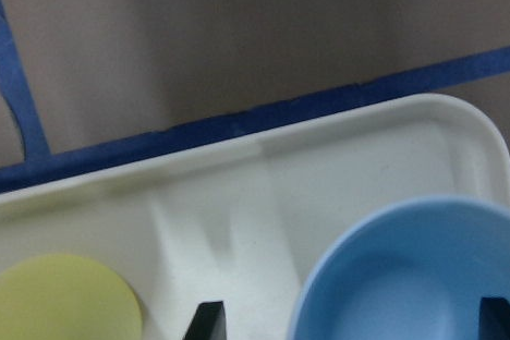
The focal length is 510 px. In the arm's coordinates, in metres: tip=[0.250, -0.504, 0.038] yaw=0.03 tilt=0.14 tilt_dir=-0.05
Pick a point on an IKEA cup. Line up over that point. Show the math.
IKEA cup: pixel (440, 310)
Where the gripper would land: (332, 276)
Gap right in the picture ≈ 0.041 m
Gap up in the picture ≈ -0.013 m
Picture right, in the arm's axes = (cos(yaw), sin(yaw)) = (cos(0.03), sin(0.03)) = (1.000, 0.030)
Picture up, in the arm's axes = (-sin(yaw), cos(yaw)) = (-0.030, 1.000)
Move = gap right * picture right + gap up * picture up = 0.041 * (1.000, 0.030) + (-0.013) * (-0.030, 1.000) = (0.041, -0.012) m
Target = tip + move = (0.250, -0.504) + (0.041, -0.012) = (0.291, -0.516) m
Length of the move = sqrt(0.041^2 + (-0.012)^2) = 0.043 m
Lined up before the move (within 0.02 m)? 0.043 >= 0.02, so no
